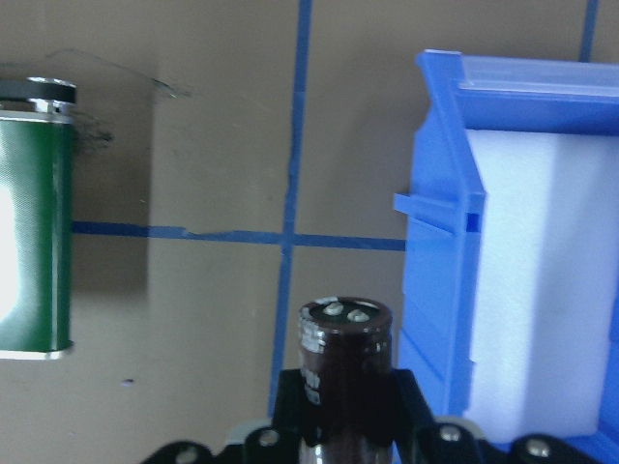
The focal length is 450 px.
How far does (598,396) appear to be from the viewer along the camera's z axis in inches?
15.21

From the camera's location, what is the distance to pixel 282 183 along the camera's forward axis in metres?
0.361

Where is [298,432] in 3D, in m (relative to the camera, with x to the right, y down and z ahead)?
(-0.004, 0.051, 0.112)

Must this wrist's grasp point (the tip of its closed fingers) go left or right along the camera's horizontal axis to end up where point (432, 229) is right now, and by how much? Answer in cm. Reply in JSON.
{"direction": "right", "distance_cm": 6.5}

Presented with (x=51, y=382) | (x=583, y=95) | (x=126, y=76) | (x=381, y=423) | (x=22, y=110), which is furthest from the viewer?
(x=51, y=382)

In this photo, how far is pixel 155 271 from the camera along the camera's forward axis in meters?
0.361

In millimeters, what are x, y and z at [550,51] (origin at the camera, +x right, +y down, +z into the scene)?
(194, -146, 366)

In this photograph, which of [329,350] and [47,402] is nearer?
[329,350]

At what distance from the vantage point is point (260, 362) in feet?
1.253

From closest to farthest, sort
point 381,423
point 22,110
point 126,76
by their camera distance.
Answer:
point 381,423
point 22,110
point 126,76

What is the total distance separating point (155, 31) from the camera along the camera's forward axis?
1.098 ft

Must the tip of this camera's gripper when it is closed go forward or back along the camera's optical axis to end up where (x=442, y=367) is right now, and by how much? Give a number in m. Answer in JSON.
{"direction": "forward", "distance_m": 0.105}

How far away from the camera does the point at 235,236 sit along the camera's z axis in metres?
0.364

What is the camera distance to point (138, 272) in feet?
1.178

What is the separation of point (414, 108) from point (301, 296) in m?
0.180

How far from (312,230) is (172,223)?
11.3 cm

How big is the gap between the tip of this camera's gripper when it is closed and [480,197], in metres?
0.134

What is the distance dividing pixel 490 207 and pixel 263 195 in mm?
181

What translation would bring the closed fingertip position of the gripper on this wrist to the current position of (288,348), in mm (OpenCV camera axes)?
(-34, 42, 223)

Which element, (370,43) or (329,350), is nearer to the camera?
(329,350)

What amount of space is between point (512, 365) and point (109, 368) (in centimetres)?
33.6

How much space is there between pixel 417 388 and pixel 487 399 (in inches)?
11.11

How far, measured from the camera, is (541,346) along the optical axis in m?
0.375

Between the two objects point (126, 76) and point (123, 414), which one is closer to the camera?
point (126, 76)

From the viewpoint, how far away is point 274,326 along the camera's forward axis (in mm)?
378

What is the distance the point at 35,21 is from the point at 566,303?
1.538ft

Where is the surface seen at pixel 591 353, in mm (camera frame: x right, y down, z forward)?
(236, 106, 380)
